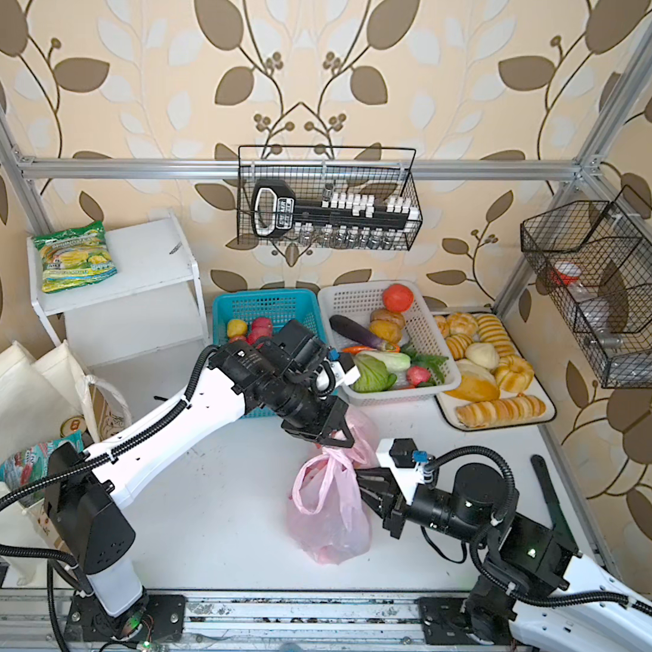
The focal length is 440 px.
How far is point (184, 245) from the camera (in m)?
0.85
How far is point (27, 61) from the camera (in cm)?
79.9
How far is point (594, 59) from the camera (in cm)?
79.0
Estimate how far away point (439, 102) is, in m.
0.85
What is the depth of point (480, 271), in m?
1.16
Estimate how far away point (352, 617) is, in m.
0.76
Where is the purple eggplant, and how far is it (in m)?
(365, 337), 1.109 m
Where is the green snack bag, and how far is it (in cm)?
(74, 257), 80.4 cm
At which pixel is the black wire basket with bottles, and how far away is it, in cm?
(289, 198), 83.0 cm
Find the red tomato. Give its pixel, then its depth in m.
(397, 297), 1.112 m
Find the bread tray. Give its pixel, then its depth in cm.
(498, 387), 103.3 cm
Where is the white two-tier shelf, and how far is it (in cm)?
(107, 293), 80.4 cm
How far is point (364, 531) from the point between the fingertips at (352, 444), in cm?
13.6
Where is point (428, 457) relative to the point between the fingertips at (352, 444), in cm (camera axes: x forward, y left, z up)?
-12.5, -7.2, 0.8
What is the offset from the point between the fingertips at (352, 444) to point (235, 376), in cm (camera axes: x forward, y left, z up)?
-17.2, 17.5, 11.6
